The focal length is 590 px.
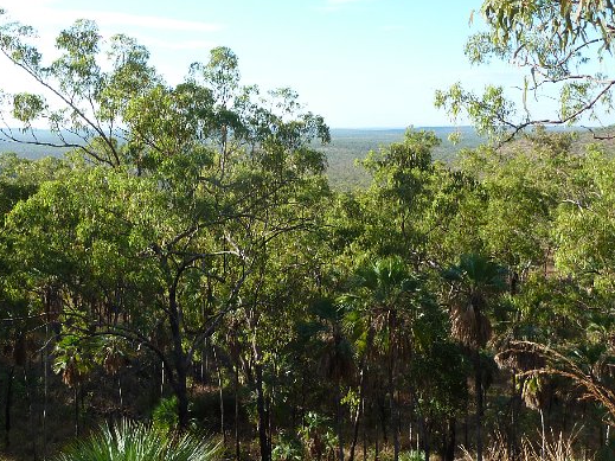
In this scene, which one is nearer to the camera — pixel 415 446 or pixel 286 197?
pixel 286 197

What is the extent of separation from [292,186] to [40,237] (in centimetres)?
683

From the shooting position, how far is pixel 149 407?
88.7 feet

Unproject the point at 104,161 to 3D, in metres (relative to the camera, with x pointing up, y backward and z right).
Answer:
(1.96, -16.39, -5.79)

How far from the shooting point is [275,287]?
1704 cm

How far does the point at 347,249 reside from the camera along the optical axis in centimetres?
1971

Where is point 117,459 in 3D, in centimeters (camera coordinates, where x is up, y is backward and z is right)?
(-211, -540, -176)

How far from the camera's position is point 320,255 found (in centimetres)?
1777

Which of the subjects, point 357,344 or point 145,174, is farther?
point 357,344

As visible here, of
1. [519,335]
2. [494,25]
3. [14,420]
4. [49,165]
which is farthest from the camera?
[49,165]

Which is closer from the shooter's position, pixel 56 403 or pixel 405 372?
pixel 405 372

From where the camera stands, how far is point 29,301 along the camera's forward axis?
1659cm

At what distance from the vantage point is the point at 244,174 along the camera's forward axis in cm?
1433

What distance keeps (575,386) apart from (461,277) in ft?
22.6

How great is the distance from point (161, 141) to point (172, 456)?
1016 centimetres

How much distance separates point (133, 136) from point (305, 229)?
5.23 metres

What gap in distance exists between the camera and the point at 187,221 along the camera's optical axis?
12.4 metres

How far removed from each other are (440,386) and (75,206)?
13.2 m

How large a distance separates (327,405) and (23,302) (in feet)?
49.9

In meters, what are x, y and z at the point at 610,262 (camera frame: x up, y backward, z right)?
(-0.74, -14.86, 7.17)

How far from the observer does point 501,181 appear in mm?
21727

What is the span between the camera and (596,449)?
2550 centimetres

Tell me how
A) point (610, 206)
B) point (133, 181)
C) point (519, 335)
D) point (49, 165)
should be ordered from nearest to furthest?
1. point (133, 181)
2. point (610, 206)
3. point (519, 335)
4. point (49, 165)
